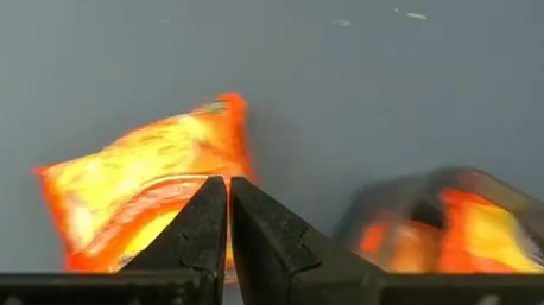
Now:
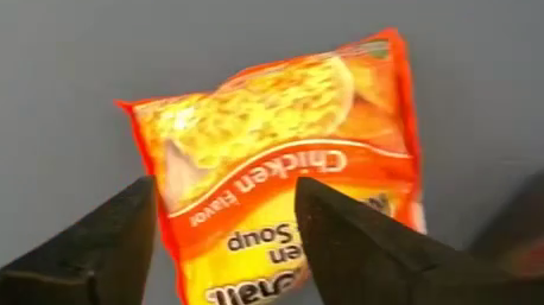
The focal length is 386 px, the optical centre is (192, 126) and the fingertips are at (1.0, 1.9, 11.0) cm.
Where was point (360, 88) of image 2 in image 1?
[206, 136]
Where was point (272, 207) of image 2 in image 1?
[145, 232]
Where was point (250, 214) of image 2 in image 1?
[131, 239]
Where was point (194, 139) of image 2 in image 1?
[88, 188]
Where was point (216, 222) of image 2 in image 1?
[109, 249]
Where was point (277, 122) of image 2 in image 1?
[144, 168]
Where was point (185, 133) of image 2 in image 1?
[82, 185]
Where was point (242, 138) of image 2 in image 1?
[122, 183]
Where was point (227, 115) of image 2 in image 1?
[110, 167]
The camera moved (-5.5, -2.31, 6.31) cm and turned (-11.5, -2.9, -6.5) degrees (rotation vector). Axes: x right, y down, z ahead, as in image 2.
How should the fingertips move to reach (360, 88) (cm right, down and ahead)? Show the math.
Match in image 1: (206, 136)
Lens distortion: small
Corrected for the turn = (206, 136) rotated by (11.5, 2.9, 6.5) degrees = (229, 61)
Shift in x = 229 - 360 = -131 px
Pixels from centre = 229 - 192 = 37 px
Depth = (focal length × move right - pixels from centre × move ahead) / shift = (386 × (-5.5) - 37 × 6.31) / (-131) = (-2123 - 233.47) / (-131) = -2356.47 / (-131) = 18.0 cm
Right of the camera = (x - centre x) × depth / focal length = (360 - 192) × 18.0 / 386 = 7.8 cm
Down from the camera = (y - centre y) × depth / focal length = (88 - 126) × 18.0 / 386 = -1.8 cm
Offset = (right, down, depth) - fingertips = (7.8, -1.8, 18.0) - (1.0, 1.9, 11.0) = (6.8, -3.7, 7.0) cm
Between the fingers? no
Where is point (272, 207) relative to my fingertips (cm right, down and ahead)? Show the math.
Match in image 1: (145, 232)
Lens distortion: small
Corrected for the turn = (145, 232) rotated by (11.5, 2.9, 6.5) degrees = (159, 147)
Shift in x = 159 - 272 = -113 px
Pixels from centre = 159 - 192 = -33 px
Depth = (focal length × move right - pixels from centre × move ahead) / shift = (386 × (-5.5) - (-33) × 6.31) / (-113) = (-2123 - (-208.23)) / (-113) = -1914.77 / (-113) = 16.9 cm
Right of the camera = (x - centre x) × depth / focal length = (272 - 192) × 16.9 / 386 = 3.5 cm
Down from the camera = (y - centre y) × depth / focal length = (207 - 126) × 16.9 / 386 = 3.5 cm
Offset = (right, down, depth) - fingertips = (3.5, 3.5, 16.9) - (1.0, 1.9, 11.0) = (2.5, 1.6, 5.9) cm
Between the fingers? no
